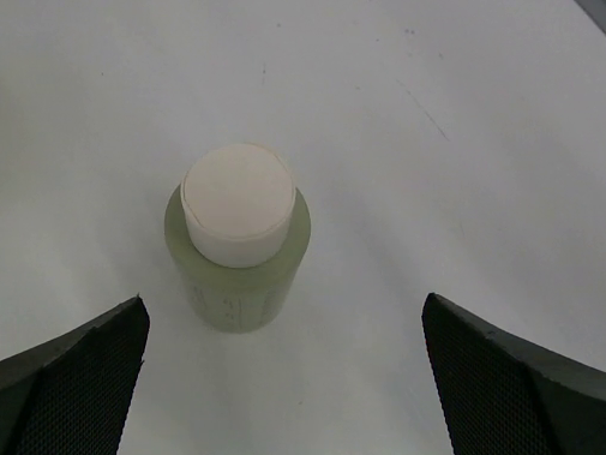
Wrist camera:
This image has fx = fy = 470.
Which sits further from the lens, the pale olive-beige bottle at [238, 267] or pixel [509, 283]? Pixel [509, 283] is the more distant one.
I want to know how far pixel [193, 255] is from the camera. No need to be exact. Maybe 8in.
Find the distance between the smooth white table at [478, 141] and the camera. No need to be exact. 16in, roughly.
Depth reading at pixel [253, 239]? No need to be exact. I'd estimate 7in.
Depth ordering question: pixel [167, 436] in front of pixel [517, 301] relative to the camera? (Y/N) Y
